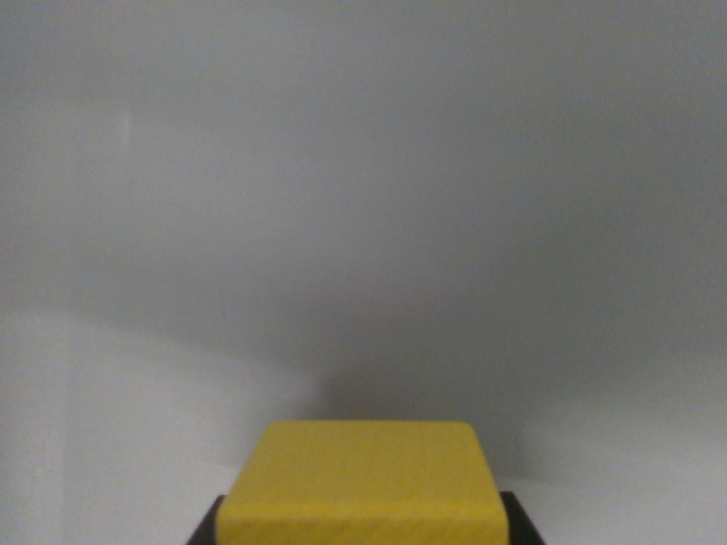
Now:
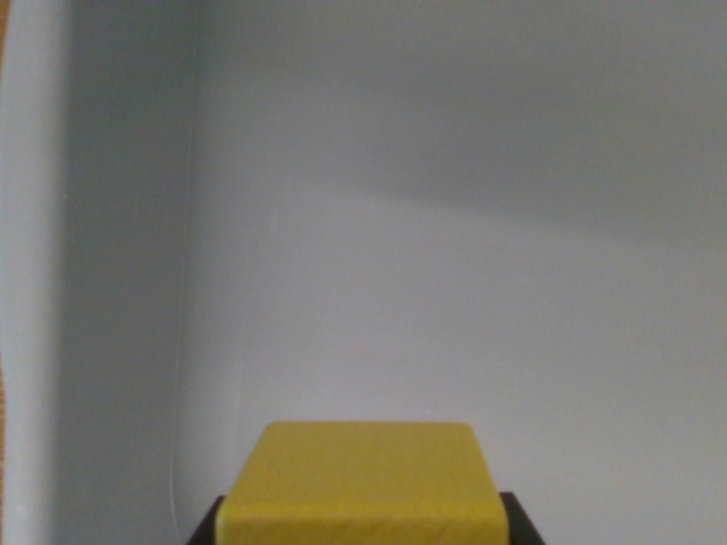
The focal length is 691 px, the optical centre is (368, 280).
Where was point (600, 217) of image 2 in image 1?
out of view
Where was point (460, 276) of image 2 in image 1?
[520, 243]
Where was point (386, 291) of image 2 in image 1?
[365, 273]
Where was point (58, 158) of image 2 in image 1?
out of view
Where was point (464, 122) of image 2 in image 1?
out of view
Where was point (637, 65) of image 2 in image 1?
out of view
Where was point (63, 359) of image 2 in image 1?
out of view
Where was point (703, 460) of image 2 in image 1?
out of view
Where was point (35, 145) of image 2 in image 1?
out of view
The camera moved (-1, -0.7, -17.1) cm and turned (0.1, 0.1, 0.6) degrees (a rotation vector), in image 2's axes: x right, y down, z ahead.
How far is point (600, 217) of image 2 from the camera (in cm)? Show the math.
In image 1: out of view, so can't triangulate
Depth by eye ≈ 31.9 cm
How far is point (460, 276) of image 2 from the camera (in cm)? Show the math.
In image 1: (520, 243)
Lens distortion: small
Without the rotation = (520, 243) rotated by (-0.1, -0.1, -0.6) degrees = (518, 243)
Disparity in x = 518 - 460 = 58 px
Pixels from centre = 518 - 368 = 150 px
Depth = (focal length × move right - pixels from centre × move ahead) / disparity = (691 × (-1) - 150 × (-17.1)) / 58 = (-691 - (-2565)) / 58 = 1874 / 58 = 32.3 cm
